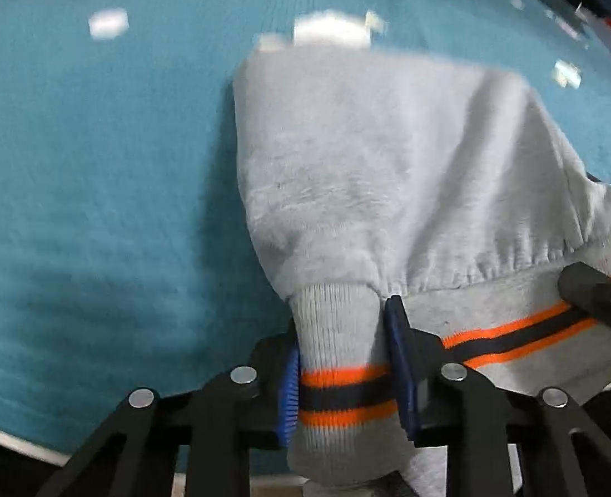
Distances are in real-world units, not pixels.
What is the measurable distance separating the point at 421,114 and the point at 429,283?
0.103 metres

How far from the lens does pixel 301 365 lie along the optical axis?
0.105 meters

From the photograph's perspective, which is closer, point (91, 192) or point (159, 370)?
point (159, 370)

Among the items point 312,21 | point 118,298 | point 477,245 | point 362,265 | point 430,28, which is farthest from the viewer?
point 430,28

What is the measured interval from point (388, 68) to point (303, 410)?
0.650 ft

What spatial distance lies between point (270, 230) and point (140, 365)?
0.108 metres

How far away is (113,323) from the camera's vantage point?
0.553ft

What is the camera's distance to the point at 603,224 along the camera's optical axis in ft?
0.472

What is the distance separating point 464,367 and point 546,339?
9.1cm

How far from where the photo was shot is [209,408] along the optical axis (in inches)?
2.69

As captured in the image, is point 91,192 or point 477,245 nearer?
point 477,245

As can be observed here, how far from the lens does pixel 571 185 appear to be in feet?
0.516

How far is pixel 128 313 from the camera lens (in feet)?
0.567

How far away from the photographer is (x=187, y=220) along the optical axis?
0.657 ft

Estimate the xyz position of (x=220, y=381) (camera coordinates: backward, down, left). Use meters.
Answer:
(-0.077, 0.032, 0.021)

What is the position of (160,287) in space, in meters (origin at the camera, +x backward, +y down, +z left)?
(-0.183, 0.023, 0.083)

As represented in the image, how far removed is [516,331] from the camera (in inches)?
5.24

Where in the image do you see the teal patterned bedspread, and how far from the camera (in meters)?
(69, 176), 0.190 meters

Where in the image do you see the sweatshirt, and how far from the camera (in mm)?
(380, 154), 166 mm
